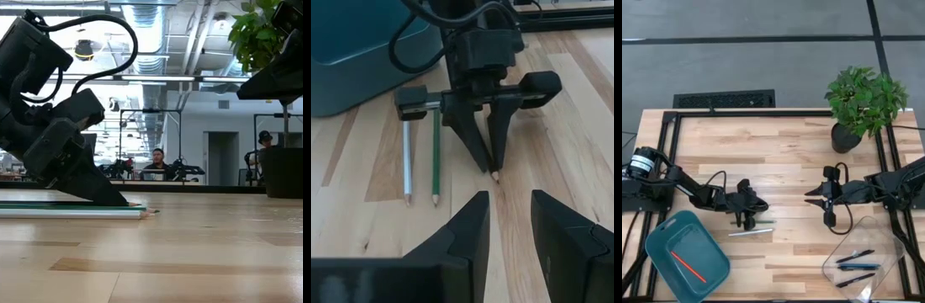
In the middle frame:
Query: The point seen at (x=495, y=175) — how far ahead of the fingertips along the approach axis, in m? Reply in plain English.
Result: Measured along the approach axis, the fingertips are short of the point seen at (x=495, y=175) by 0.176 m.
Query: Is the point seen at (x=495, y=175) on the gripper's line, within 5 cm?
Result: No
